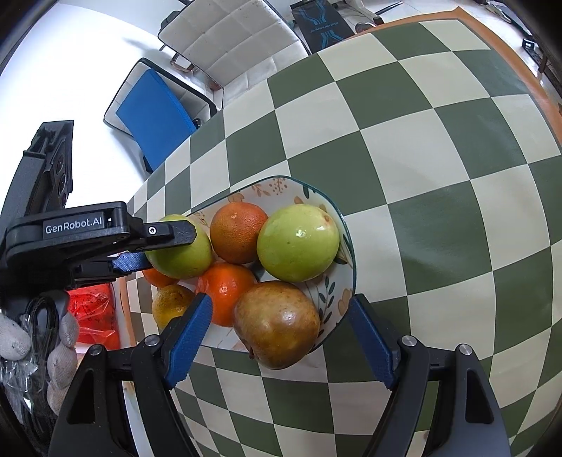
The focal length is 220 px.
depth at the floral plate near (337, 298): 15.5 cm
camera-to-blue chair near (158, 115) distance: 66.6 cm
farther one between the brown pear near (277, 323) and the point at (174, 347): The brown pear near (277, 323)
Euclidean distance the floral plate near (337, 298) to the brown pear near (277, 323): 5.3 cm
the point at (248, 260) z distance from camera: 17.8 cm
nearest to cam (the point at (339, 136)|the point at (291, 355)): The point at (291, 355)
